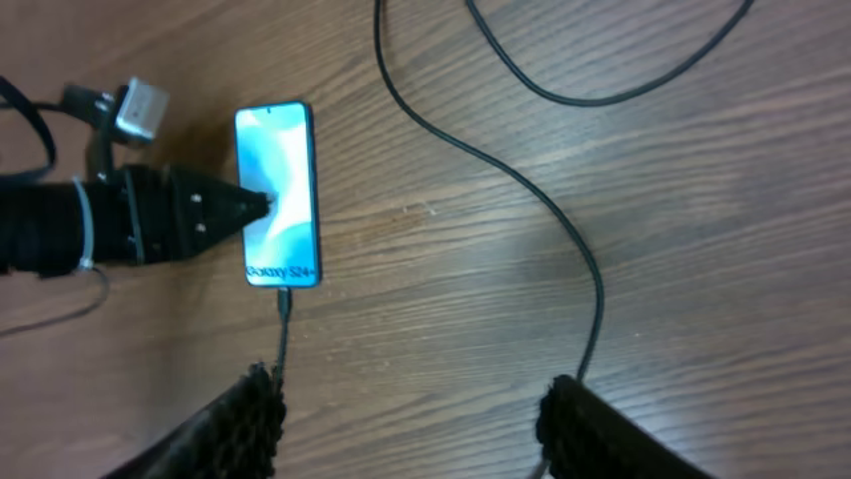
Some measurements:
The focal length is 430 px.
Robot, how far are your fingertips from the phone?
Looks like 318mm.

